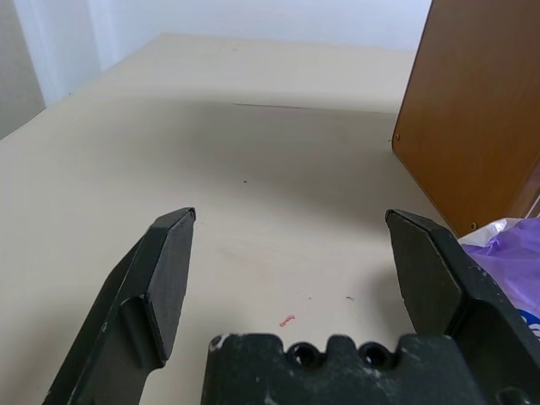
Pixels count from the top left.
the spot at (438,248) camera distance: 3.1 in
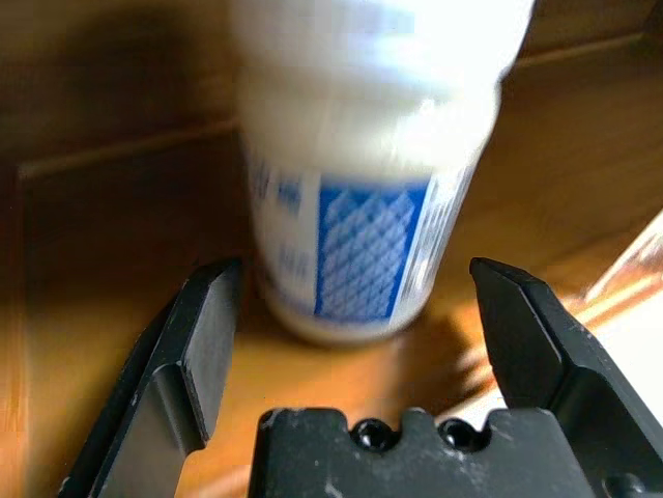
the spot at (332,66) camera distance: 2.6 in
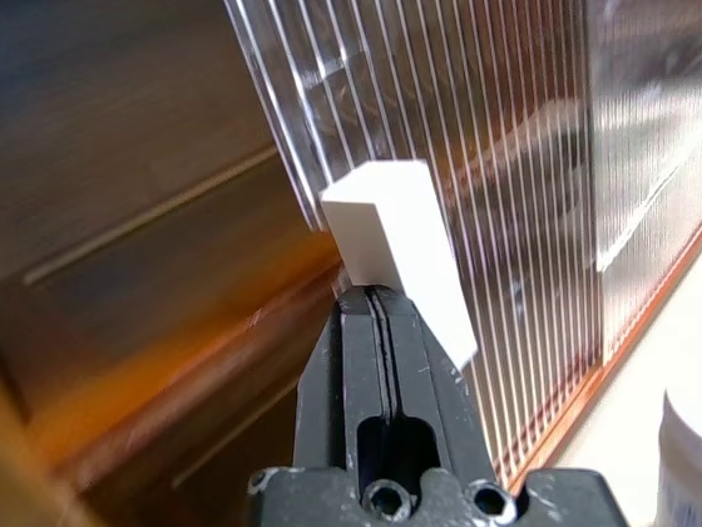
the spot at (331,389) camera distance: 3.0 in
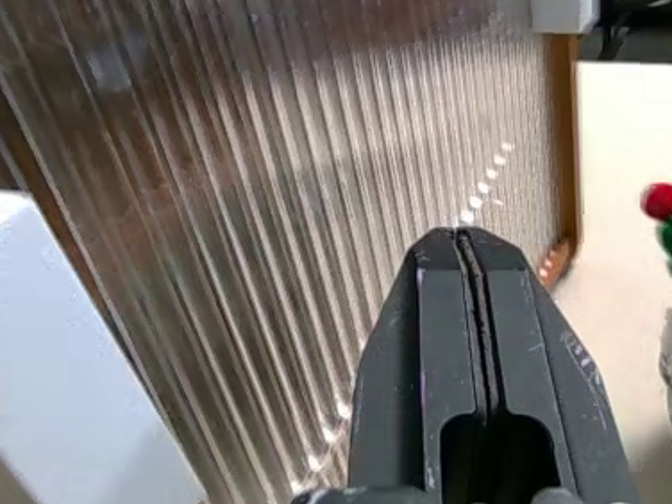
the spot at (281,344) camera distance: 6.6 in
